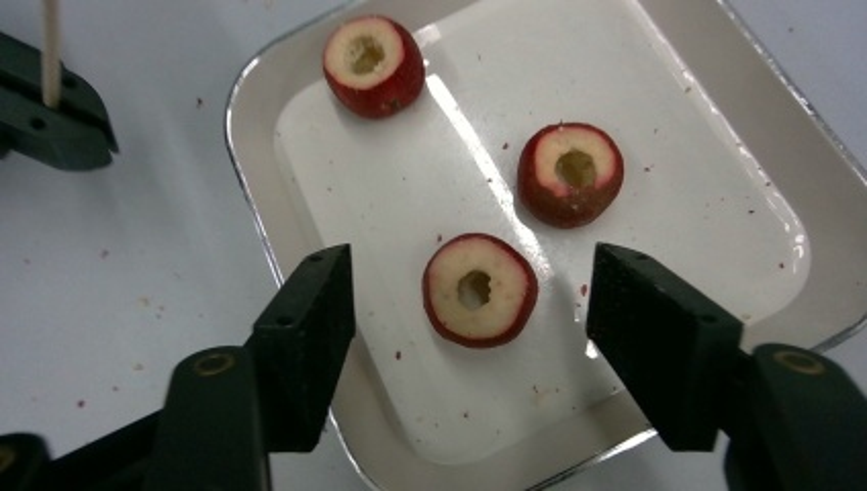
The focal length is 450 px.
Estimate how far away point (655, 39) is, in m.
0.145
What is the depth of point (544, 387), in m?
0.125
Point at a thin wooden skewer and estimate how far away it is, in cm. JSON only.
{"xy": [46, 86], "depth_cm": 11.0}
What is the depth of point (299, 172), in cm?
15.0
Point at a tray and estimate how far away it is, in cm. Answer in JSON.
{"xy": [459, 418], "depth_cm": 12.7}
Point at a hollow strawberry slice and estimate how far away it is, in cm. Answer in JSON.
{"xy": [479, 283], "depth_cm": 11.7}
